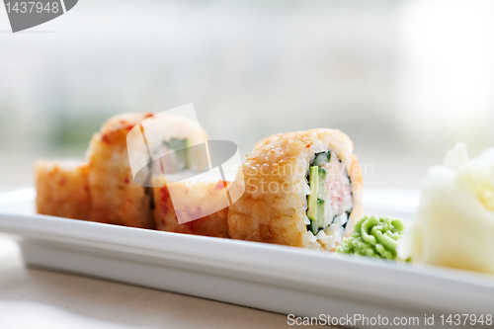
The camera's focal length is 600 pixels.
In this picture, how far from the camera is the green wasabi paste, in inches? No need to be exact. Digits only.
7

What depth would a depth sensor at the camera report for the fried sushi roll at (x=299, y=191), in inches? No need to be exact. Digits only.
8

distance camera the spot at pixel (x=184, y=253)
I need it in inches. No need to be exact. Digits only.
7

